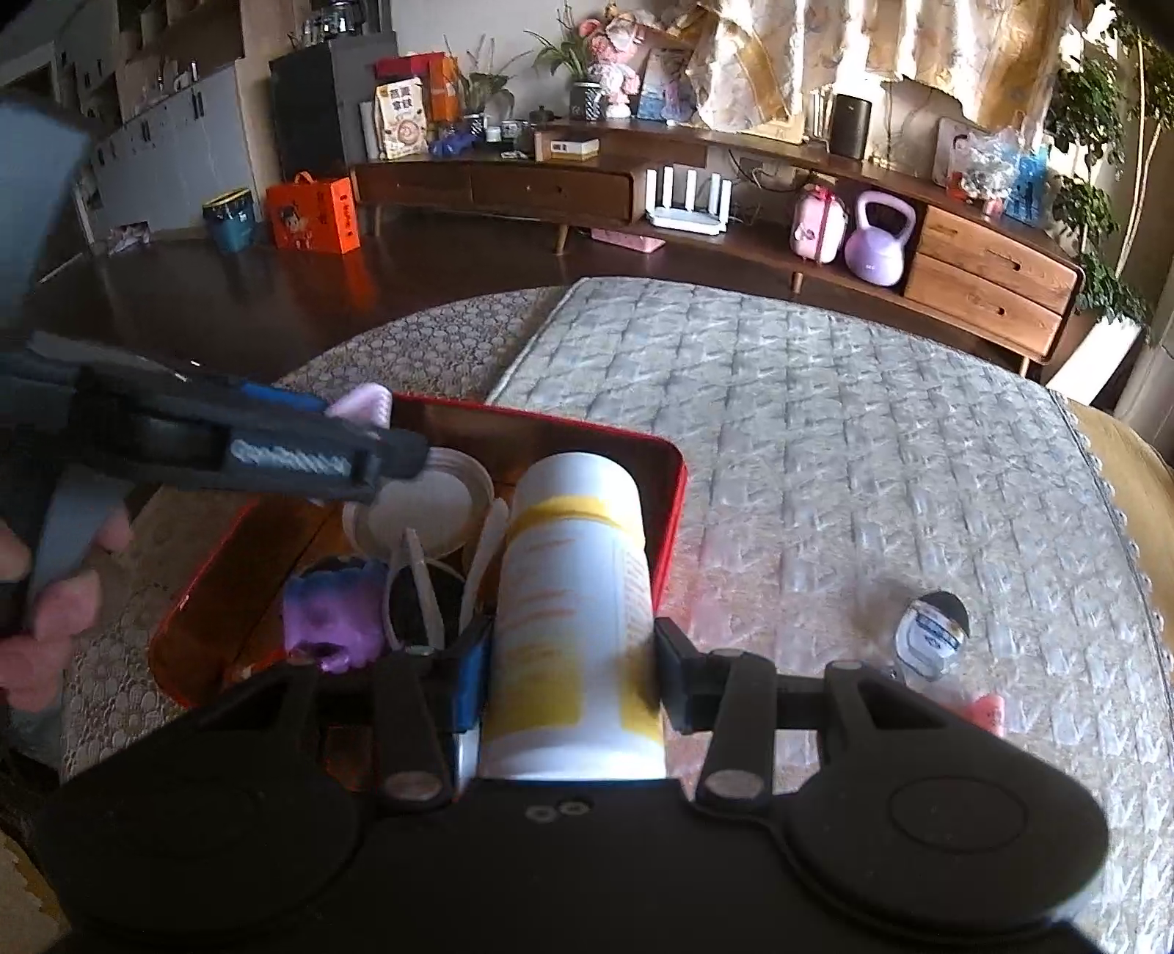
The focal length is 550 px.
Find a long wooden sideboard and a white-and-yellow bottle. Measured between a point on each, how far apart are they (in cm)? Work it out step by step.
Long wooden sideboard: pixel (783, 150), depth ~ 126.3 cm
White-and-yellow bottle: pixel (573, 616), depth ~ 11.8 cm
Difference across the image ~ 120.1 cm
Depth difference = 126.3 - 11.8 = 114.5 cm
Straight-line distance = sqrt(difference across the image**2 + depth difference**2) = sqrt(120.1**2 + 114.5**2) = 165.9 cm
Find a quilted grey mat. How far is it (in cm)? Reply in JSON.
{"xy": [843, 439], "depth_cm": 34.0}
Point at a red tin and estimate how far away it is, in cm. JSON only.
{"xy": [672, 500], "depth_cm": 22.6}
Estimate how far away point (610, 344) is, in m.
0.406
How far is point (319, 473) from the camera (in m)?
0.124
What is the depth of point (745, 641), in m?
0.242
